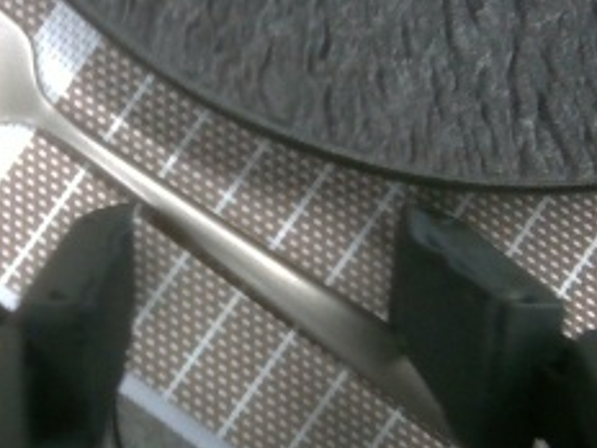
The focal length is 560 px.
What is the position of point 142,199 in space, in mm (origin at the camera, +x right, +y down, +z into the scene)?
(-31, -5, 107)

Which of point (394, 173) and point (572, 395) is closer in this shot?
point (572, 395)

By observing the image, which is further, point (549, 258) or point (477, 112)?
point (549, 258)

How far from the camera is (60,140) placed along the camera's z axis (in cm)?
10.3

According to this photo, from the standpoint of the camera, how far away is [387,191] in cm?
11.3

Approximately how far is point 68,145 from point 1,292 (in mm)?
32

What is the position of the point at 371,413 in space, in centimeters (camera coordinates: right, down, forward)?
(1.4, 3.8, 11.7)

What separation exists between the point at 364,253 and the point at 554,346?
0.046 m

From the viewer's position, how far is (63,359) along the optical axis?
0.063 m

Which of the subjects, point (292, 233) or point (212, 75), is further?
point (292, 233)

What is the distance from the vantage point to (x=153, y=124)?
4.18 inches

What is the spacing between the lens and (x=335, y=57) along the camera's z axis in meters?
0.093

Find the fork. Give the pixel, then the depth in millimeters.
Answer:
(55, 117), 102 millimeters

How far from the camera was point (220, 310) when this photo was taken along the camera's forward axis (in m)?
0.111

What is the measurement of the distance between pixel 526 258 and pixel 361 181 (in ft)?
0.117

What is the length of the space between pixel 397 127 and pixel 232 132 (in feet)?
0.108

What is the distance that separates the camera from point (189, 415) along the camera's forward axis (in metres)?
0.110

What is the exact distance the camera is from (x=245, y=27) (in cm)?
9.0
